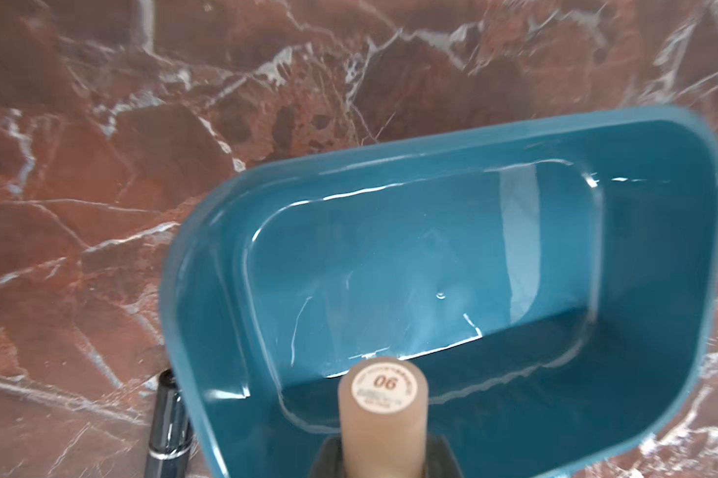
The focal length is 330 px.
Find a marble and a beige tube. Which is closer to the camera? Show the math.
Marble: at (106, 93), depth: about 14.4 cm
Beige tube: at (383, 388), depth: about 7.5 cm
Depths: 7.5 < 14.4
Answer: beige tube
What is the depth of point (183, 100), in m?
0.151
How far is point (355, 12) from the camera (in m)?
0.158
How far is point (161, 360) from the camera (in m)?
0.179
